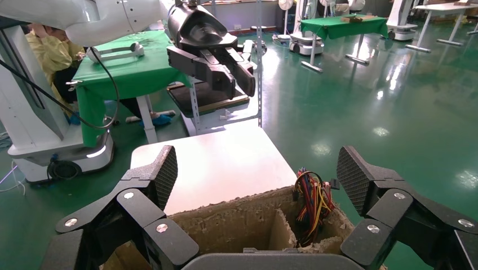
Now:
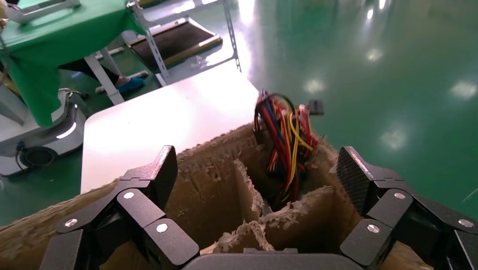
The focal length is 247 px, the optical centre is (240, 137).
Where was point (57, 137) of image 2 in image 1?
[87, 156]
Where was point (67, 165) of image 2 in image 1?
[87, 182]
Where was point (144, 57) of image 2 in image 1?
[180, 101]
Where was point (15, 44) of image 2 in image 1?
[91, 80]
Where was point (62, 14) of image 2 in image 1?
[129, 60]
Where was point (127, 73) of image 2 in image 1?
[156, 109]
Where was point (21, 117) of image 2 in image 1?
[62, 133]
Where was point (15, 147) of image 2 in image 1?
[50, 158]
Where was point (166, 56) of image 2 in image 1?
[199, 105]
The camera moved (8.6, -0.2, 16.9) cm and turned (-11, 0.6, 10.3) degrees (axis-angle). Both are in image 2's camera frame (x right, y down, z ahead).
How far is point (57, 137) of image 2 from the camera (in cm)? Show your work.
Same point in image 1: (87, 156)
Lens distortion: small
Corrected for the turn = (87, 156) rotated by (11, -0.6, -10.3) degrees = (86, 136)
Parallax in x = 86 - 57 = 29 px
Pixels from centre = 86 - 240 = -154 px
Depth = (focal length * move right - pixels from centre * move ahead) / parallax = (247 * 8.6 - (-154) * 16.9) / 29 = (2124.2 - (-2602.6)) / 29 = 4726.8 / 29 = 163.0 cm
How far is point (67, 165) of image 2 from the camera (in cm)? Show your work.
Same point in image 1: (87, 182)
Lens distortion: small
Corrected for the turn = (87, 182) rotated by (11, -0.6, -10.3) degrees = (94, 161)
Parallax in x = 94 - 67 = 27 px
Pixels from centre = 94 - 240 = -146 px
Depth = (focal length * move right - pixels from centre * move ahead) / parallax = (247 * 8.6 - (-146) * 16.9) / 27 = (2124.2 - (-2467.4)) / 27 = 4591.6 / 27 = 170.1 cm
